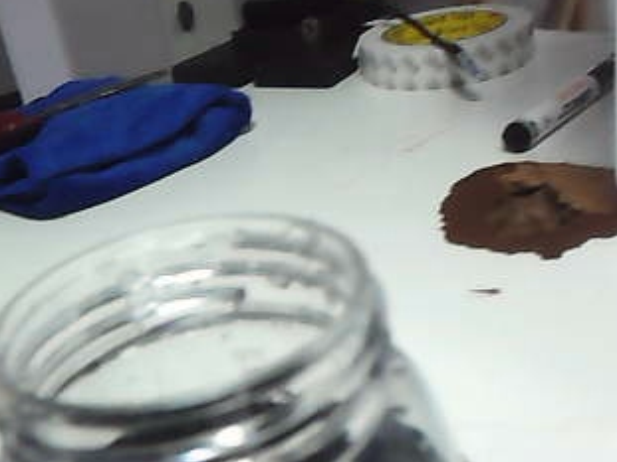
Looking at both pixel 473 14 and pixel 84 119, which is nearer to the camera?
pixel 84 119

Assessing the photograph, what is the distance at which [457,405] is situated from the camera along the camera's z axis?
0.289 m

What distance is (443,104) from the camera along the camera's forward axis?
567mm

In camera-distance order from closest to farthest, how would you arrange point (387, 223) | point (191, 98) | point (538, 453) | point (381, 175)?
point (538, 453) < point (387, 223) < point (381, 175) < point (191, 98)

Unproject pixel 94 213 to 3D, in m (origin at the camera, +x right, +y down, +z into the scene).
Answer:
(-0.119, -0.010, 0.494)

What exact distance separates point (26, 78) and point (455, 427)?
2312 millimetres

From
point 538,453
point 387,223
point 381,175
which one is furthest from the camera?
point 381,175

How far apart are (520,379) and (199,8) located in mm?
1661

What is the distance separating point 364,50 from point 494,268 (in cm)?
30.3

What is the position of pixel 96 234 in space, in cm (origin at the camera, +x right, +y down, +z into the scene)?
(-11.0, 0.2, 46.4)

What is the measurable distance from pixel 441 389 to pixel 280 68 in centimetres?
41.5

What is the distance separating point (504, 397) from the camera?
11.42 inches

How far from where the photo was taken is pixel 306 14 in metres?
0.676

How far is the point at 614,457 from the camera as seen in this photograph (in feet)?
0.849

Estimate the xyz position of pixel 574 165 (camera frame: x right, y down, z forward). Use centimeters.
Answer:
(12.7, -3.1, 44.7)

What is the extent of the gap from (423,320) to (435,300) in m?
0.015

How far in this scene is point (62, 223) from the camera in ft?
1.605

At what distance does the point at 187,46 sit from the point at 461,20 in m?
1.277

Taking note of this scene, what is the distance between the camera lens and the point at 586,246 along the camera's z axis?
37.1 cm

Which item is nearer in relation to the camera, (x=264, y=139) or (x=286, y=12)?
(x=264, y=139)

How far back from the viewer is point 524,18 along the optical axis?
0.624 metres

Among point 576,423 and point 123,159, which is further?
point 123,159

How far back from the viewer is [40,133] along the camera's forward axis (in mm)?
571
